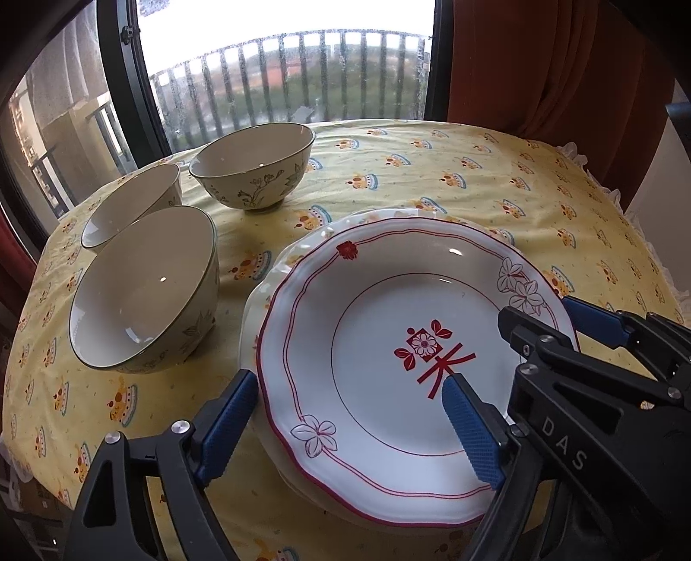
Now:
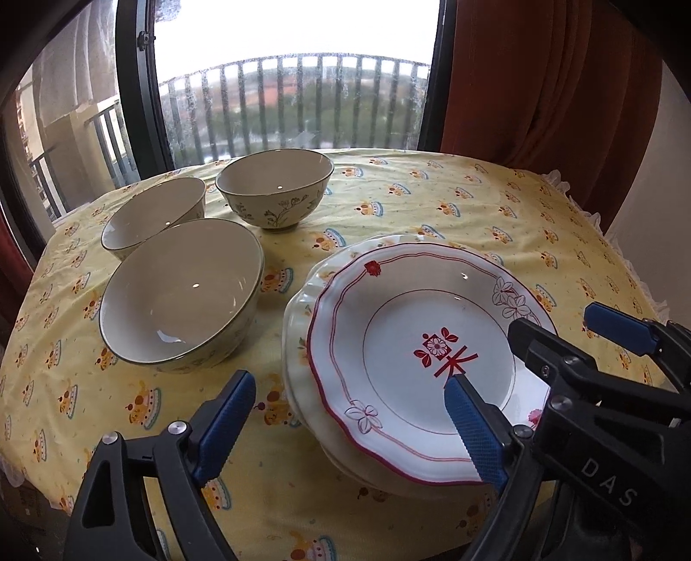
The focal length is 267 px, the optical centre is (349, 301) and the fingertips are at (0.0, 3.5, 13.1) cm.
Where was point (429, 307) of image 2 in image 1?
[419, 294]
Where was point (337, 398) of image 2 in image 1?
[283, 413]
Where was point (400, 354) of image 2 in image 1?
[377, 354]
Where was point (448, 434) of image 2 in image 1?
[426, 455]
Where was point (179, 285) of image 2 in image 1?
[148, 279]
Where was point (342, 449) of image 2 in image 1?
[290, 470]
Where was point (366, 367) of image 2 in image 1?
[333, 371]
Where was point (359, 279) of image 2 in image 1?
[329, 264]
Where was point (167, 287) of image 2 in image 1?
[137, 283]
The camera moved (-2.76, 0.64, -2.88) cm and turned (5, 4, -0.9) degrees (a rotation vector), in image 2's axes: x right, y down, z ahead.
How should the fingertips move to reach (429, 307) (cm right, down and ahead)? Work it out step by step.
Same point in image 1: (419, 294)
Lens distortion: small
With the camera's turn undone = (419, 294) rotated by (-5, -4, 0.9) degrees = (399, 318)
Disparity in x = 399 - 429 = -30 px
Pixels from centre = 399 - 349 = 50 px
Depth = (focal length · move right - pixels from centre · move ahead) / disparity = (267 · (-2.76) - 50 · (-2.88)) / (-30) = (-736.92 - (-144)) / (-30) = -592.92 / (-30) = 19.8 cm
Right of the camera ≈ 6.2 cm
Down from the camera ≈ 0.4 cm
Offset = (right, down, depth) - fingertips = (6.2, 0.4, 19.8) - (0.0, 3.5, 13.1) = (6.2, -3.1, 6.7) cm
Is that point where the fingertips would close? no
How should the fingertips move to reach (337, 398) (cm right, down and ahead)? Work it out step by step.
Same point in image 1: (283, 413)
Lens distortion: small
With the camera's turn undone = (283, 413) rotated by (-5, -4, 0.9) degrees = (257, 443)
Disparity in x = 257 - 337 = -80 px
Pixels from centre = 257 - 349 = -92 px
Depth = (focal length · move right - pixels from centre · move ahead) / disparity = (267 · (-2.76) - (-92) · (-2.88)) / (-80) = (-736.92 - 264.96) / (-80) = -1001.88 / (-80) = 12.5 cm
Right of the camera ≈ -0.6 cm
Down from the camera ≈ 4.8 cm
Offset = (right, down, depth) - fingertips = (-0.6, 4.8, 12.5) - (0.0, 3.5, 13.1) = (-0.6, 1.3, -0.6) cm
Is that point where the fingertips would close? maybe
